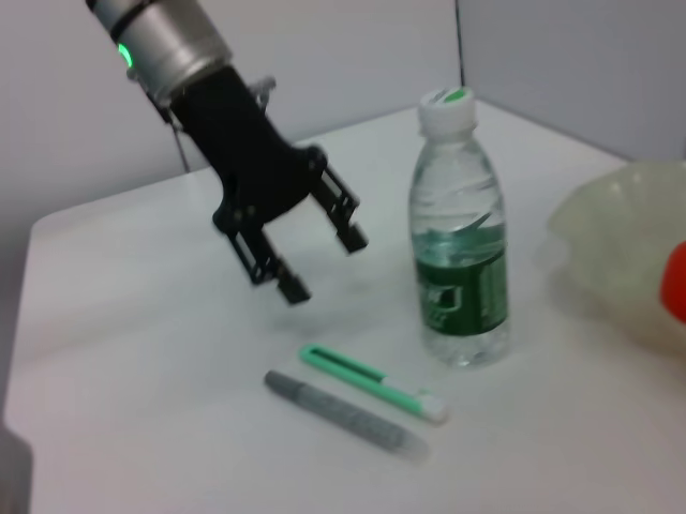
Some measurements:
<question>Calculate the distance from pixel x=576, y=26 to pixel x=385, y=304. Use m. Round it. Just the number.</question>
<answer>0.37</answer>
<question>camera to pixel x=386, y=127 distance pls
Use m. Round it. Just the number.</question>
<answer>0.86</answer>
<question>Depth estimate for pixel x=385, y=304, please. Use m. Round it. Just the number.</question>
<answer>0.51</answer>
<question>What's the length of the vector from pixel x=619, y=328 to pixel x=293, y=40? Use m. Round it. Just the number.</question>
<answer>0.55</answer>
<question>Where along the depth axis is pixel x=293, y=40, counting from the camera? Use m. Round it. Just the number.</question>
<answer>0.81</answer>
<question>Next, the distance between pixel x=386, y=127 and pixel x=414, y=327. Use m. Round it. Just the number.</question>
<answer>0.44</answer>
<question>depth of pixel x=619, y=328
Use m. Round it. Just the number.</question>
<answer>0.44</answer>
